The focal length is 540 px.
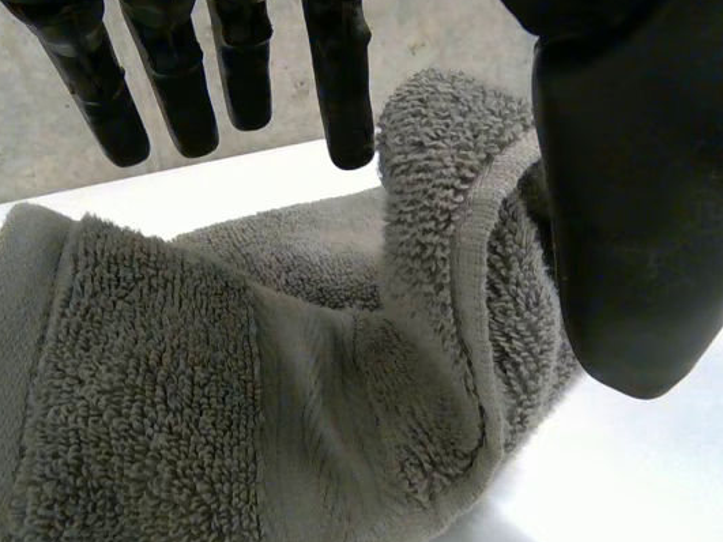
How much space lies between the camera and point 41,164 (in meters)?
0.563

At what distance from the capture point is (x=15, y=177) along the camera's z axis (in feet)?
1.813

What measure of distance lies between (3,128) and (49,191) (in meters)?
0.075

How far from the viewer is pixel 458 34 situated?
0.852 m

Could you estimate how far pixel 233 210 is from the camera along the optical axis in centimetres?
45.9

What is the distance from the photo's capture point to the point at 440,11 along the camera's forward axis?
82.0 centimetres

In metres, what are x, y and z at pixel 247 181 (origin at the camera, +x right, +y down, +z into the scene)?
(-0.120, -0.093, 0.556)

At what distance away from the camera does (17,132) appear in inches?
21.35

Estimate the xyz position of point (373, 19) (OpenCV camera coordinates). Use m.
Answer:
(0.017, -0.353, 0.755)

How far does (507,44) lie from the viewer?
3.017 feet

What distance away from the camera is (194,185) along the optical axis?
554 mm

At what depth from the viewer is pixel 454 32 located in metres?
0.845

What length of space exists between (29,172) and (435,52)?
23.30 inches

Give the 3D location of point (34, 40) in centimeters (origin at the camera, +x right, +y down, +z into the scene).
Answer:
(-33.2, -23.5, 53.1)
